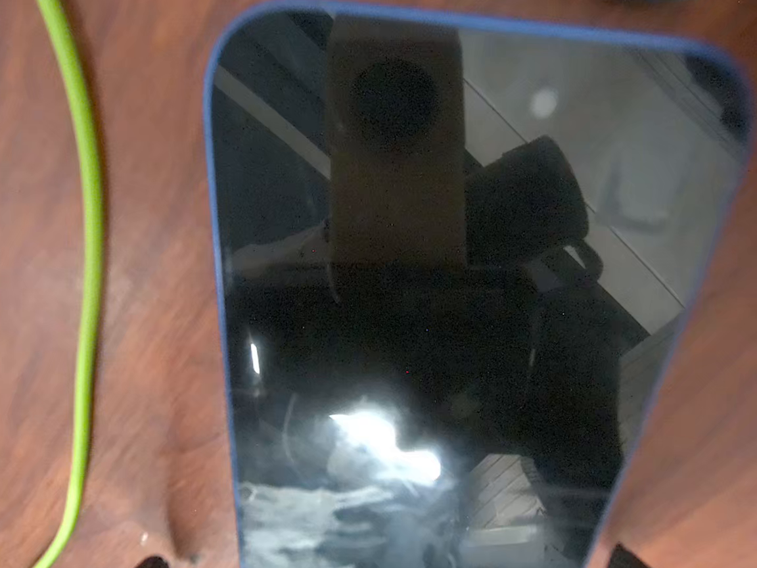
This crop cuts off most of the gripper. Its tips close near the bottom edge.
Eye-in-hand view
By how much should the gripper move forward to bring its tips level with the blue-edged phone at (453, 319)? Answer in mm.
Close to 8 mm.
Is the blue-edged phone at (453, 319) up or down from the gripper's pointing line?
Move up.
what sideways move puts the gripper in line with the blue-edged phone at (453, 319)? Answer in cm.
Maybe 1.1 cm to the right.
